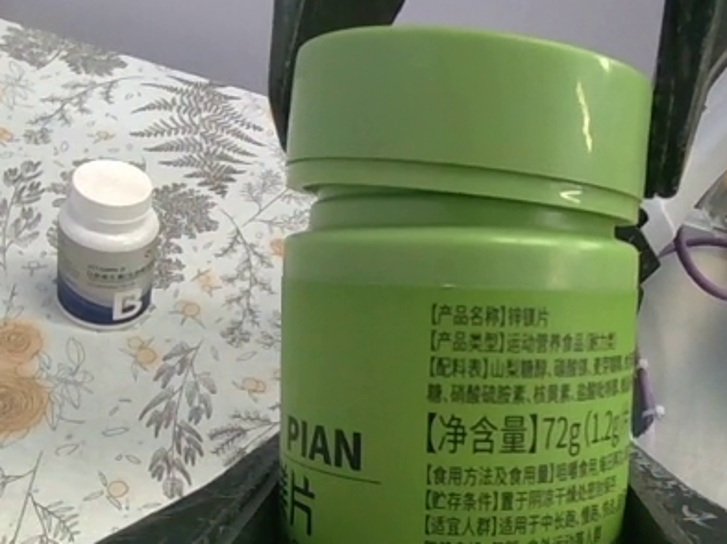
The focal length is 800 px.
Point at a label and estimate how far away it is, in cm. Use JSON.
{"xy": [461, 446], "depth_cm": 9.0}
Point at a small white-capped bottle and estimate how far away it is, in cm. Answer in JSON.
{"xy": [108, 239], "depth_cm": 41.0}
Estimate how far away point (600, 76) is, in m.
0.09
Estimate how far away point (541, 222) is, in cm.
9.1
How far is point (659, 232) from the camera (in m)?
0.43
